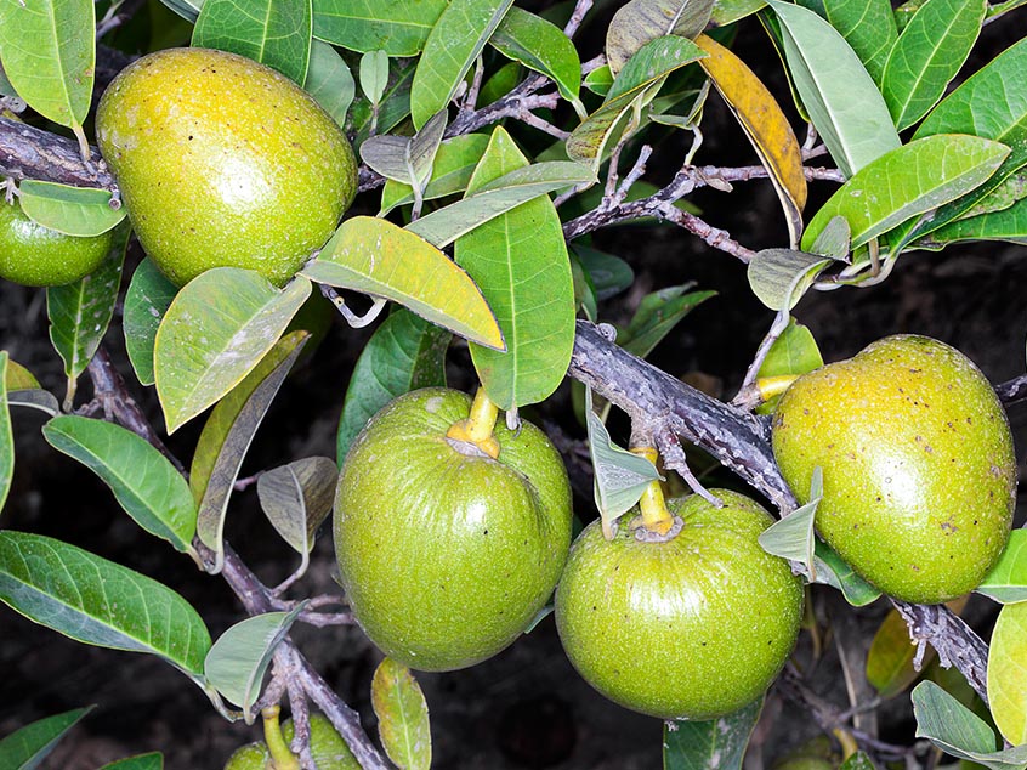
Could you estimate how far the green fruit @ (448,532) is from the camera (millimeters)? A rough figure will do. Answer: around 545 millimeters
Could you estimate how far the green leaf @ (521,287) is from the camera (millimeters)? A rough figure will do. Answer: around 541 millimeters
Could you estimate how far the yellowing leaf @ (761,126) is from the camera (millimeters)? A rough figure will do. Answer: around 551 millimeters
